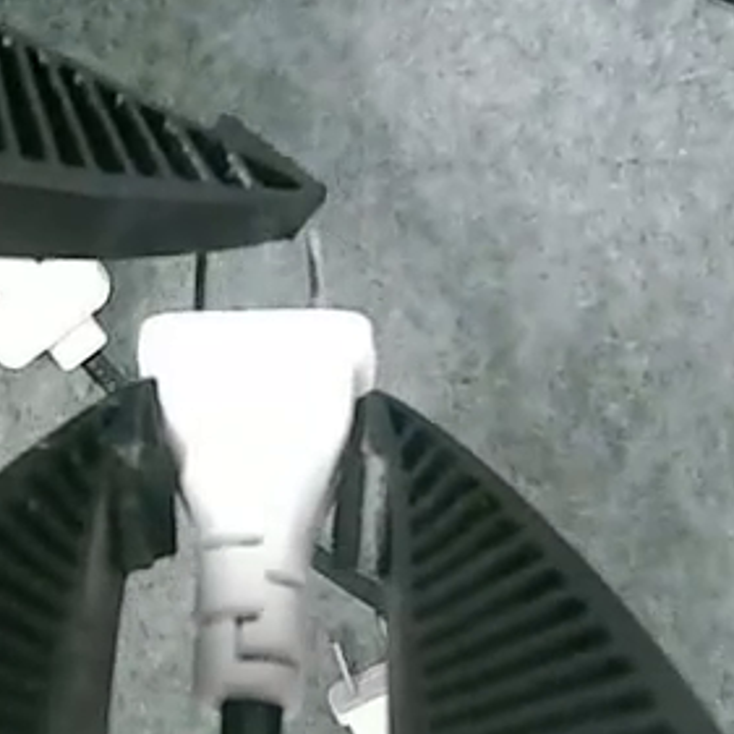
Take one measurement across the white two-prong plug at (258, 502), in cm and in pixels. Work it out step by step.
Physical span ≈ 4.2 cm
Edge pixels: (258, 309), (258, 698)
Span in the image = 698 − 309 = 389 px
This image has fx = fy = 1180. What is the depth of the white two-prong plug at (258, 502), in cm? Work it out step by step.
Depth = focal length × physical span / span in the image = 1180 × 4.2 / 389 = 12.7 cm
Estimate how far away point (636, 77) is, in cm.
30.7
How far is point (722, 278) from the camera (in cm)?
31.6
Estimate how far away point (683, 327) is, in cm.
31.4
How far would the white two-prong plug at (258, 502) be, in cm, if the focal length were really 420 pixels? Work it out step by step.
Depth = focal length × physical span / span in the image = 420 × 4.2 / 389 = 4.5 cm
